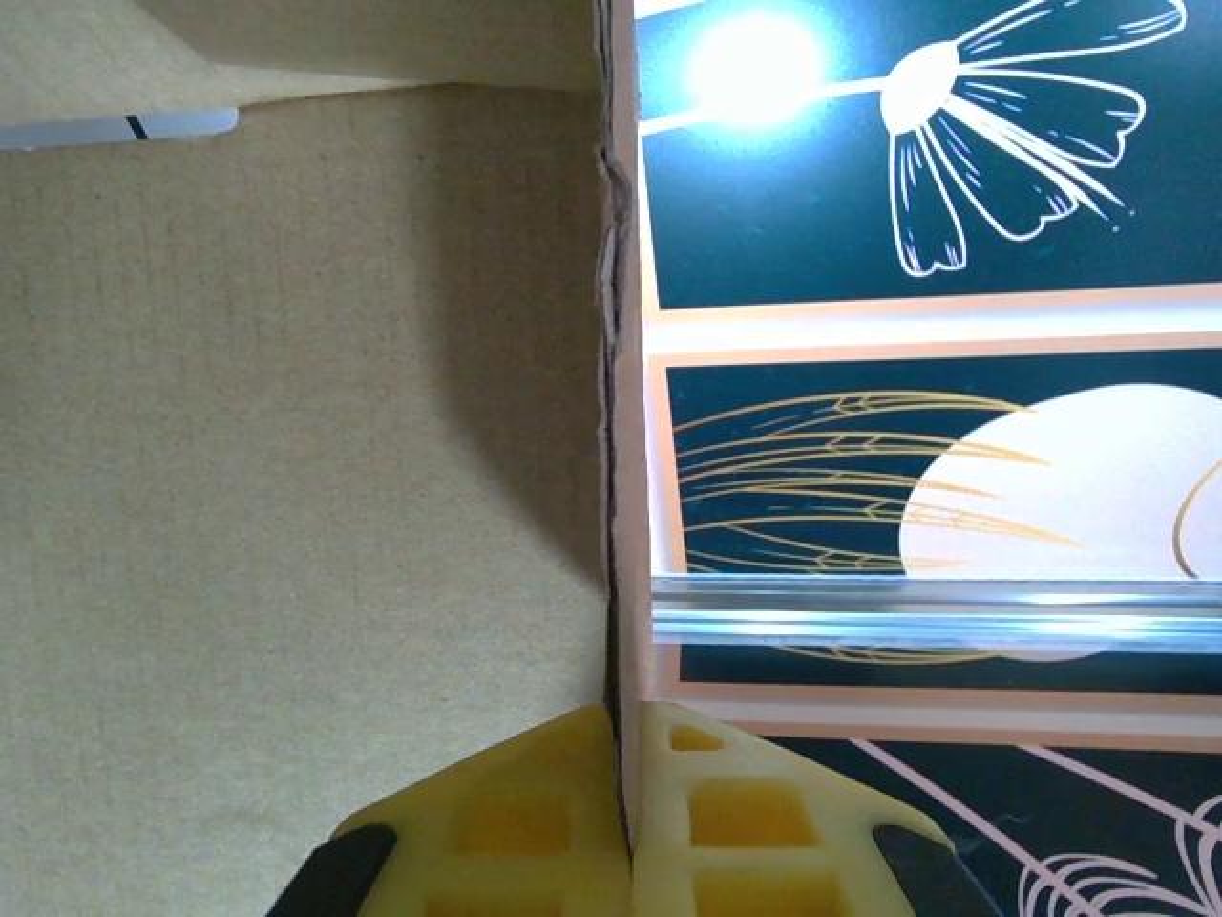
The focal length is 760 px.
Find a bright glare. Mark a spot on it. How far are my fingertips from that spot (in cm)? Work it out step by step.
Where the fingertips would meet: at (627, 745), depth ≈ 9.3 cm
Bright glare: at (757, 65), depth ≈ 35.9 cm
Forward = object depth - fingertip depth = 35.9 - 9.3 = 26.6 cm
Right of the fingertips ≈ 6.8 cm
Down from the fingertips ≈ -22.6 cm
Straight-line distance = √(forward² + right² + down²) = √(26.6² + 6.8² + (-22.6)²) = 35.6 cm
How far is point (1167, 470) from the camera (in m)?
0.496
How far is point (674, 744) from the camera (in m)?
0.080
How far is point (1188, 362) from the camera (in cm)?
44.0
